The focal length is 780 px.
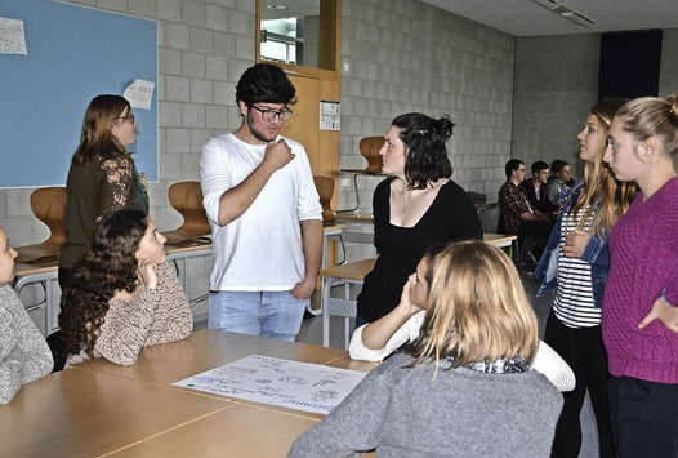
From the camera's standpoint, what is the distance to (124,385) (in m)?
1.99

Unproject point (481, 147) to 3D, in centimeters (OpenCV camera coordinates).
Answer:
(190, -108, 1053)

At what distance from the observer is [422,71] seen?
29.5 ft

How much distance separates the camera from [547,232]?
8393 millimetres

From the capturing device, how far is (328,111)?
7389 millimetres

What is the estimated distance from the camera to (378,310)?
253 cm

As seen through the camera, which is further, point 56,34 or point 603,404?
point 56,34

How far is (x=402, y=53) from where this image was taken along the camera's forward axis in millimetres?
8592

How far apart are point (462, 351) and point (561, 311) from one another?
1.25 metres

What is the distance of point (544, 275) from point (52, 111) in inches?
134

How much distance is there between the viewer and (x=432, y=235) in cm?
243

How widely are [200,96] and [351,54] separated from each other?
2.25 meters

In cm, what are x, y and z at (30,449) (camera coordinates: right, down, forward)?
(-61, 44, 154)

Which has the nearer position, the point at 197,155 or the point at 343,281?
the point at 343,281

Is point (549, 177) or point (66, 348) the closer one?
point (66, 348)

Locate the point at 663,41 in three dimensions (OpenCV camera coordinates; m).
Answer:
(4.24, -2.44, 10.38)

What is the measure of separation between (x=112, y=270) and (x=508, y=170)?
748 centimetres

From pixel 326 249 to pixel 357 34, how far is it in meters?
2.26

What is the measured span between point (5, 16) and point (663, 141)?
151 inches

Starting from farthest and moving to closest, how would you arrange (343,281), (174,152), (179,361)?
(174,152)
(343,281)
(179,361)

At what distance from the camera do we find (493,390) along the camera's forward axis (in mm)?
1311

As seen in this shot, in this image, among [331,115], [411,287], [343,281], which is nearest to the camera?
[411,287]

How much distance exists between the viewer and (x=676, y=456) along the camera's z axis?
192 centimetres
